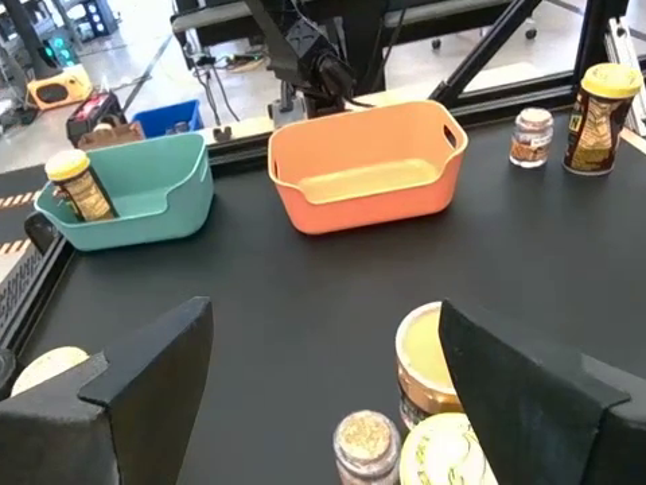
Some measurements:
For a robot that picked up the yellow-lidded jar seen at (x=72, y=174), which way would it carry it to reach the tiny jar seen at (x=534, y=121), left or right in the frame?
=> right
Which side of the image would the tan-lidded jar seen at (x=424, y=375) move toward on its way to the tiny jar seen at (x=534, y=121), the left or the right?
=> right
Which vertical direction in the frame gets the yellow-lidded jar seen at (x=72, y=174) over to the tan-lidded jar seen at (x=424, y=375)?
=> down
